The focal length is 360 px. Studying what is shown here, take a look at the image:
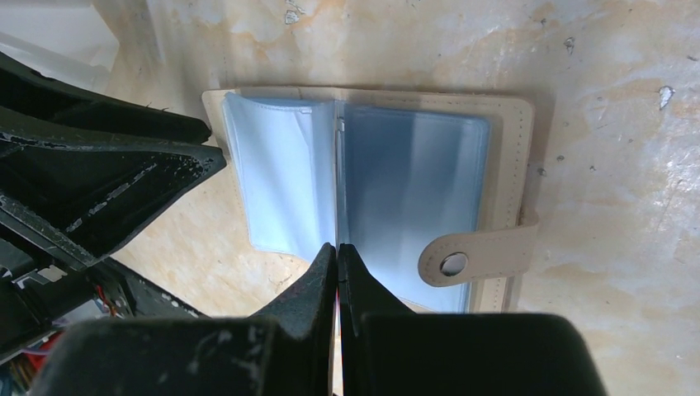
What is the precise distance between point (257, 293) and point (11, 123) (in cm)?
18.6

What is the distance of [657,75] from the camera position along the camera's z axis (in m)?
0.102

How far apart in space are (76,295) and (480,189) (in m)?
0.523

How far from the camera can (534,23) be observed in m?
0.112

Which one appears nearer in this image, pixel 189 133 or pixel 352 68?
pixel 352 68

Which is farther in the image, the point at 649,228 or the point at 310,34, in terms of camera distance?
the point at 310,34

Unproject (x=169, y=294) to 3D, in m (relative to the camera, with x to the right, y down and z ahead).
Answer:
(-0.195, 0.101, 0.382)

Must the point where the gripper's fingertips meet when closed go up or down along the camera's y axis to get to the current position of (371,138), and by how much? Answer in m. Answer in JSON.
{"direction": "up", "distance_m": 0.048}

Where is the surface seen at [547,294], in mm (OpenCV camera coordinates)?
(83, 39, 149)

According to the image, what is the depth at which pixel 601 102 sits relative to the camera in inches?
4.39

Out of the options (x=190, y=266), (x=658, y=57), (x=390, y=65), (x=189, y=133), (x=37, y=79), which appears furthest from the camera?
(x=190, y=266)

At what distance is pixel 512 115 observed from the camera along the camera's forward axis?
0.125m

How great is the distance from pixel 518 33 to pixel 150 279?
1.371ft

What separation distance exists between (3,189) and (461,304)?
0.199 m

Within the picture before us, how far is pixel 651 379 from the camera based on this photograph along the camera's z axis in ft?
0.460

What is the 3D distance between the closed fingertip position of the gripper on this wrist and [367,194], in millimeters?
34

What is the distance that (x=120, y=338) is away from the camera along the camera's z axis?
1.27 inches

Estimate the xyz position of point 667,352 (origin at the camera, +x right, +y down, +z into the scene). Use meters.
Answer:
(0.119, 0.057, 0.133)

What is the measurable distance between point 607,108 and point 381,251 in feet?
0.363

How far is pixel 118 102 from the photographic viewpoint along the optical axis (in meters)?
0.187

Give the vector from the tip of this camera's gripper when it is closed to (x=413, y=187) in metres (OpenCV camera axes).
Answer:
(0.032, -0.026, 0.010)

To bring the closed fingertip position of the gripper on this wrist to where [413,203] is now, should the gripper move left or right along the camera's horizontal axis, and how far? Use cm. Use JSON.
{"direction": "right", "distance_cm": 3.2}

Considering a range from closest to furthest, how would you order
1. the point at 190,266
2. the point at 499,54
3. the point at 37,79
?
1. the point at 499,54
2. the point at 37,79
3. the point at 190,266

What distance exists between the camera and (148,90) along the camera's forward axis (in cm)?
24.1

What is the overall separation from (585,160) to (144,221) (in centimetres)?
19.8

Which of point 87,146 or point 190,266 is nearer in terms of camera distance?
point 87,146

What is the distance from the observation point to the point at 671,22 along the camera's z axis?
0.096 metres
